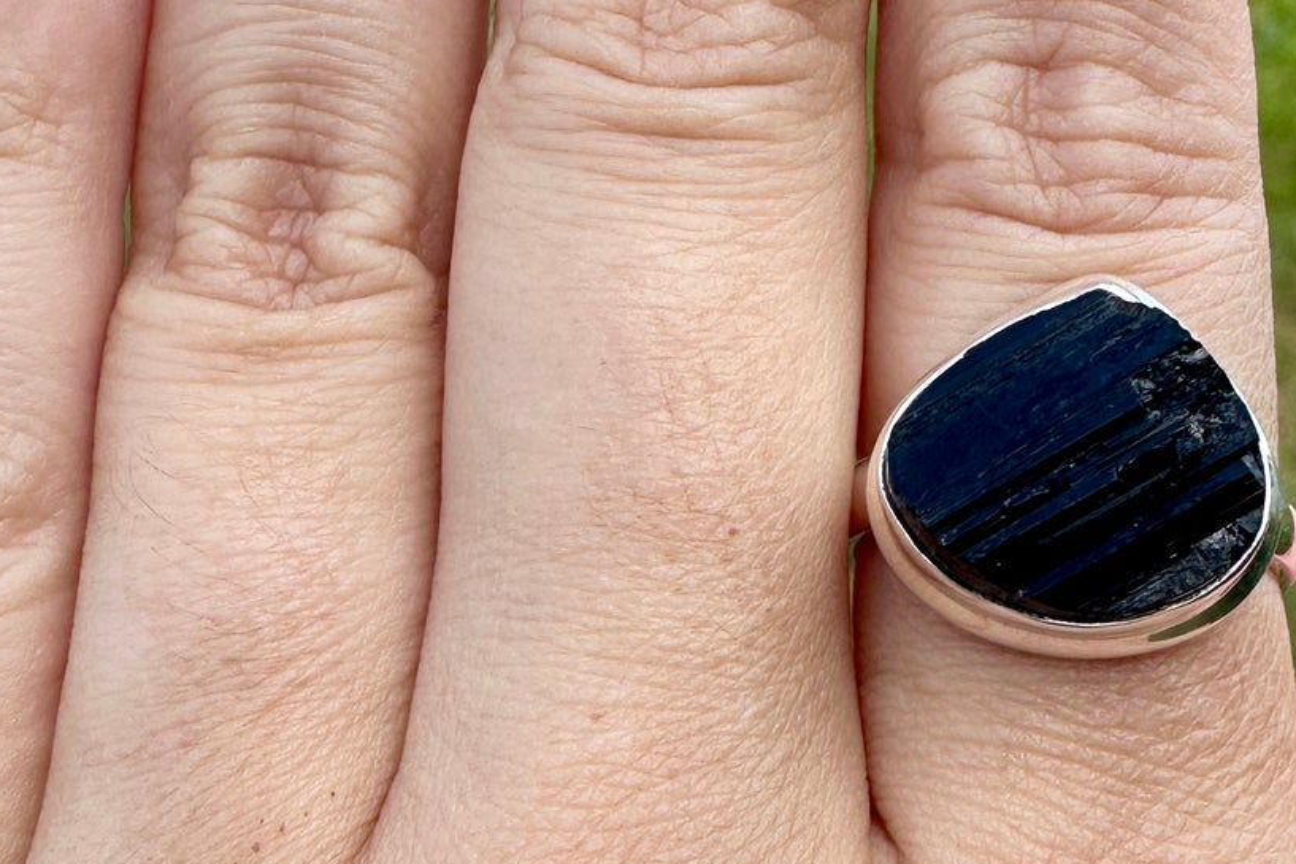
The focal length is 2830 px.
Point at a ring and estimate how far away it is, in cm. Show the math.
Pixel: (1081, 482)
Edges: (863, 473), (1285, 496)
Size in pixels = √((1285 - 863)² + (496 - 473)²) = 423 px
True size ≈ 1.9 cm
Distance = focal length × true size / size in pixels = 2830 × 1.9 / 423 = 12.7 cm
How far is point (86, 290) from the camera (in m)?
0.139
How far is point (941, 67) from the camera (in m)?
0.138
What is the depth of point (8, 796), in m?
0.129
